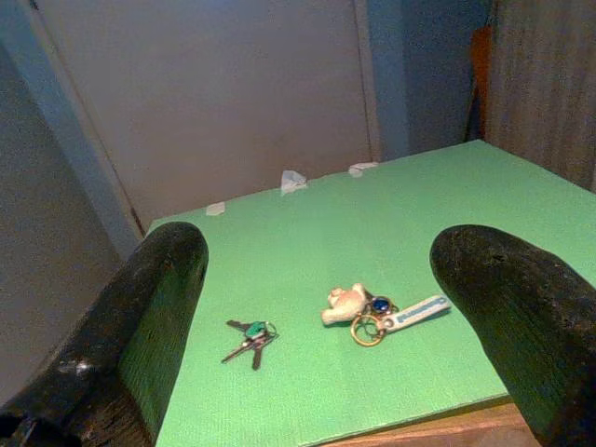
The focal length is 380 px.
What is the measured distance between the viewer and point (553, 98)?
714mm

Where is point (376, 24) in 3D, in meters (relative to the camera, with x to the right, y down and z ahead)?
(0.221, -0.543, 1.060)

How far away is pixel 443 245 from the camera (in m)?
0.099

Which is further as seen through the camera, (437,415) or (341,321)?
(341,321)

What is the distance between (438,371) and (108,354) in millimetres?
292

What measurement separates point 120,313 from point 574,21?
0.825 metres

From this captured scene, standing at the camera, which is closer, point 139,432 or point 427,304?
point 139,432

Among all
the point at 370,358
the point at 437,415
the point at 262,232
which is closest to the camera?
the point at 437,415

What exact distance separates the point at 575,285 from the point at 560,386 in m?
0.017

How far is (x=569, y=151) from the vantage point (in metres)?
0.705

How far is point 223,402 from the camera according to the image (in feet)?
1.016

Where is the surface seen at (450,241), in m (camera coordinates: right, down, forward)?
(0.039, 0.006, 0.096)

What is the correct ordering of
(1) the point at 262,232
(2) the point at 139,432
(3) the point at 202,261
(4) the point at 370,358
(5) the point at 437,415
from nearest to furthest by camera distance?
(2) the point at 139,432, (3) the point at 202,261, (5) the point at 437,415, (4) the point at 370,358, (1) the point at 262,232

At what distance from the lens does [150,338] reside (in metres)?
0.067

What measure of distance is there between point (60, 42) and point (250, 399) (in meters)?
1.109

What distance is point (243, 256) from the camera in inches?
19.66

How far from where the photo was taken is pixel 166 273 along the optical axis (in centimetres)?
7.7

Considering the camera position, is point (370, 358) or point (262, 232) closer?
point (370, 358)

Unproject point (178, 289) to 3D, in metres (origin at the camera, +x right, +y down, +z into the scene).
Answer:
(-0.026, 0.015, 0.082)

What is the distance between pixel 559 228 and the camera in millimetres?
416

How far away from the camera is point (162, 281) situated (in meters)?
0.075

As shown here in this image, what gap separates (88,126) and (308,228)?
908 mm
